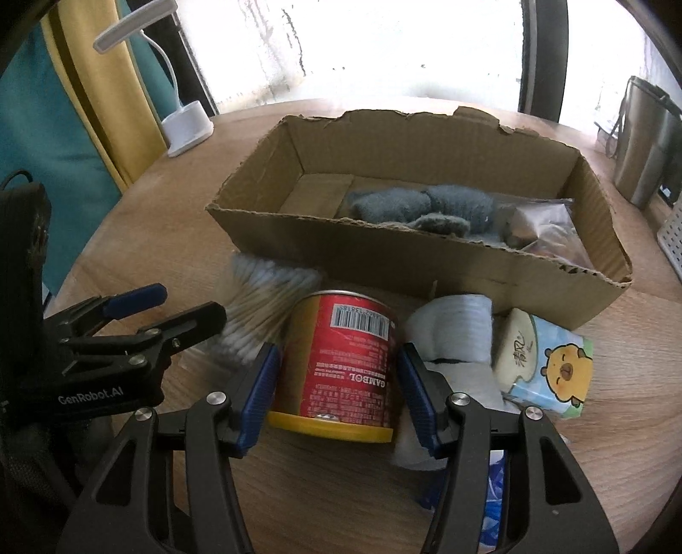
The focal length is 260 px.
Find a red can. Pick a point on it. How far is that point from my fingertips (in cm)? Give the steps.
Where the fingertips would meet: at (339, 351), depth ≈ 12.9 cm
Red can: at (345, 362), depth ≈ 9.6 cm
Forward = object depth - fingertip depth = 9.6 - 12.9 = -3.3 cm
Right of the fingertips ≈ 0.2 cm
Down from the fingertips ≈ -0.5 cm
Total distance = sqrt(forward^2 + right^2 + down^2) = sqrt((-3.3)^2 + 0.2^2 + (-0.5)^2) = 3.3 cm
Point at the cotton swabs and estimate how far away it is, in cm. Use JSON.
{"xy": [260, 307], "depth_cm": 15.0}
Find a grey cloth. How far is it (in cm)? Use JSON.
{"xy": [426, 204], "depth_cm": 15.0}
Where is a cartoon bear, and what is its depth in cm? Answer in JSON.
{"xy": [550, 362], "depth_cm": 9.8}
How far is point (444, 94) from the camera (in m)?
0.388
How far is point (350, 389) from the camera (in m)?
0.091
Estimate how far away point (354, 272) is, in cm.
15.6
